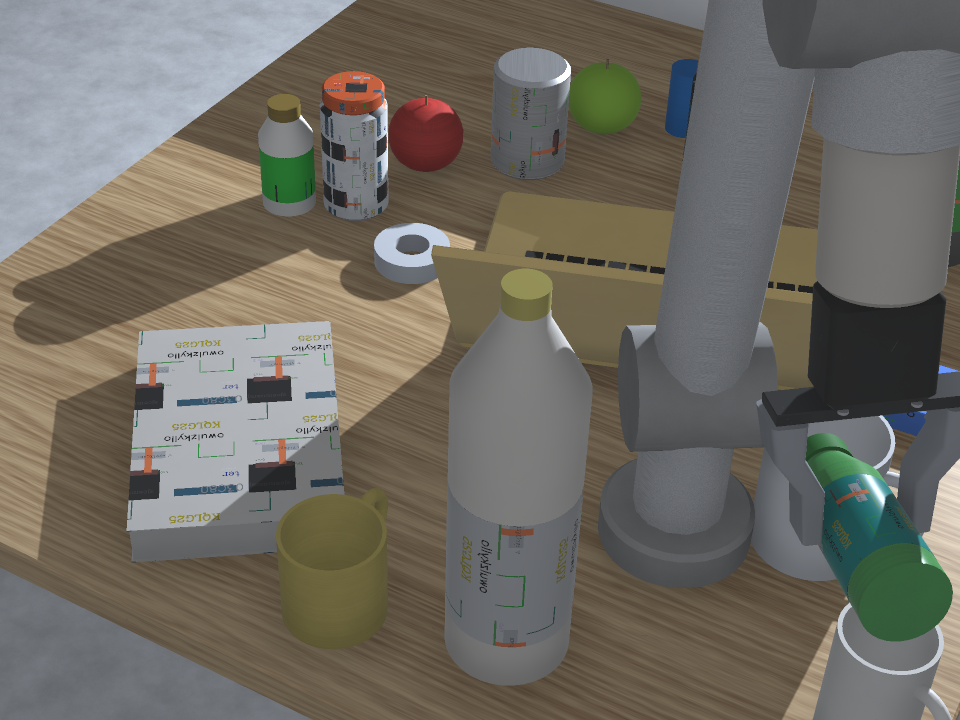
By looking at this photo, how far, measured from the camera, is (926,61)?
2.034 ft

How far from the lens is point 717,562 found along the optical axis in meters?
1.162

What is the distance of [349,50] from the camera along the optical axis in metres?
1.777

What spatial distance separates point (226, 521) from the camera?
117.0 centimetres

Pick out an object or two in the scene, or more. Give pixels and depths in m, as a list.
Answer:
- jar (354, 145): 1.464 m
- book (229, 437): 1.239 m

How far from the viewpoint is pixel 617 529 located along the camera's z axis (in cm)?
117.4

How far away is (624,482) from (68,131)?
187.1 cm

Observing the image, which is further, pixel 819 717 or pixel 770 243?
pixel 819 717

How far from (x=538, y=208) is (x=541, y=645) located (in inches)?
21.90

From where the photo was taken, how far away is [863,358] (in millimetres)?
699

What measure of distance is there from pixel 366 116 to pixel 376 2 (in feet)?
1.500

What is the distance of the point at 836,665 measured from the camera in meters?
1.021

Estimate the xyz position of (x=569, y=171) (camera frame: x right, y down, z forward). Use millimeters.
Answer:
(89, -187, 1601)

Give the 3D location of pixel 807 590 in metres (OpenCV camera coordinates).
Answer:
(0.240, 0.169, 1.178)

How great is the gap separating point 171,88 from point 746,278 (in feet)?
6.924

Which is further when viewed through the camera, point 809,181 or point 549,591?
point 809,181

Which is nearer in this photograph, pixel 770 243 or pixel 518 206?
pixel 770 243

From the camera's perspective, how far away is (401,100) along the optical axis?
5.569 ft
